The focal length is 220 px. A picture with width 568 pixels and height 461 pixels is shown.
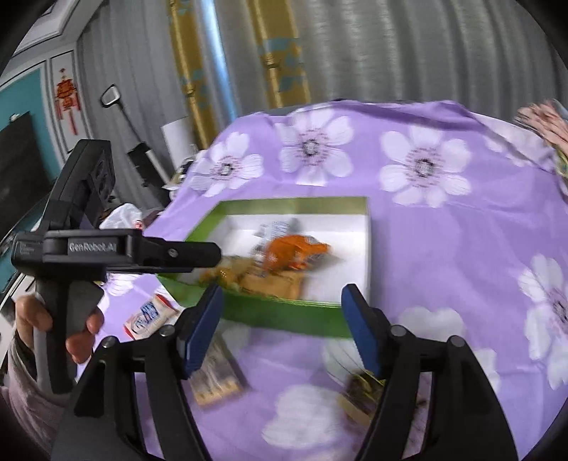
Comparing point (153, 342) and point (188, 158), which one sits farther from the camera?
point (188, 158)

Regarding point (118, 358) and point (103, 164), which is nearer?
point (118, 358)

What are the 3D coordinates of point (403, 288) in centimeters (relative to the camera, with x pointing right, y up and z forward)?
(15.5, -7.4, 24.9)

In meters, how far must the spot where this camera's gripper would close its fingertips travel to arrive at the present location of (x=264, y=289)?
0.140

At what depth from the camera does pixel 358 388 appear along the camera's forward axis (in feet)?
0.435

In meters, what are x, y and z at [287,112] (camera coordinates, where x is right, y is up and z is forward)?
(0.006, 0.343, 0.563)

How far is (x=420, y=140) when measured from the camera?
41.3cm

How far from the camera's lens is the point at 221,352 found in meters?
0.213

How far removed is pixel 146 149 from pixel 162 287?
119.4 cm

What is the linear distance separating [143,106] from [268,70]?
3.353 ft

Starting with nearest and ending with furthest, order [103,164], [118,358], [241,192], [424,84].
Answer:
[118,358], [103,164], [241,192], [424,84]

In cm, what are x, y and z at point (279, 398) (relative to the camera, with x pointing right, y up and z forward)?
(-0.5, -16.7, 17.2)

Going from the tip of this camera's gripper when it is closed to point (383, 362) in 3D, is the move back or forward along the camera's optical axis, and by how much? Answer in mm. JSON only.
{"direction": "back", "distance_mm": 65}

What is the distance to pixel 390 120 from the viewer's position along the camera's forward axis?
436mm

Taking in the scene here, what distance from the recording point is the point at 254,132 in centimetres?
61.0

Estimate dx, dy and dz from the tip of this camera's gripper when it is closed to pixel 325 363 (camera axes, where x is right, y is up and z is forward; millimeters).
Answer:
(41, -103, 68)

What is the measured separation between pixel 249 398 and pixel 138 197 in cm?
218.8

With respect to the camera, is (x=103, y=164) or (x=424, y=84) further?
(x=424, y=84)

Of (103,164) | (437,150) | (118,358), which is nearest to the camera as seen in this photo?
(118,358)

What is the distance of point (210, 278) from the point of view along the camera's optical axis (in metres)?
0.258

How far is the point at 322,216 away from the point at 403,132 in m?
0.317

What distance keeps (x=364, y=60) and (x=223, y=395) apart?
1102 mm

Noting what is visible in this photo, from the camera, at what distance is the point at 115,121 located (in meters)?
1.280

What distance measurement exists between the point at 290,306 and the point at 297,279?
3.40 inches

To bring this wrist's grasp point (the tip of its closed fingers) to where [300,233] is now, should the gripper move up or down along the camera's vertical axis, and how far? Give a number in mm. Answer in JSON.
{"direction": "up", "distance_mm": 34}

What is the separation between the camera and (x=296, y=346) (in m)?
0.221

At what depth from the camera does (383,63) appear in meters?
0.633
